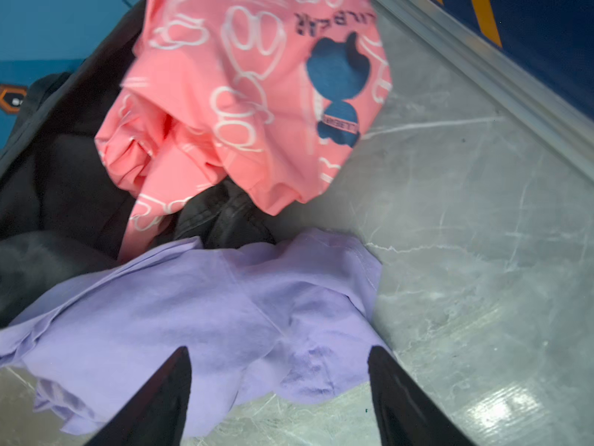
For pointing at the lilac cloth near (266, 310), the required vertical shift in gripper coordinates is down.
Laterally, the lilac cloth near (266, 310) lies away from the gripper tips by 0.3 in left.
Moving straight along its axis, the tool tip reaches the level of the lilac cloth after 2.8 in.
